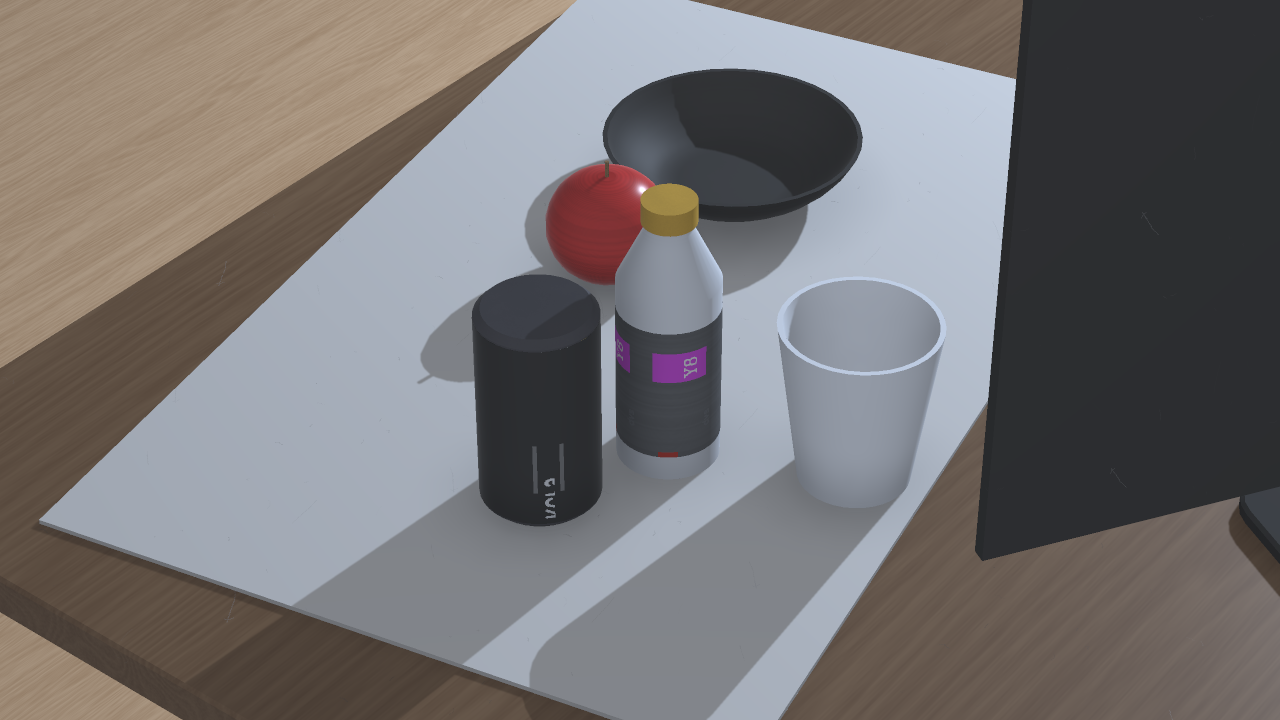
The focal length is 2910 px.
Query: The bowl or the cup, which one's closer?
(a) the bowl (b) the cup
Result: b
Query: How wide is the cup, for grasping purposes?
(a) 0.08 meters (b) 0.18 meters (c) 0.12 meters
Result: a
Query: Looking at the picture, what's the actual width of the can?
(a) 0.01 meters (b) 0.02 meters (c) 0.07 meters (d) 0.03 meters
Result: c
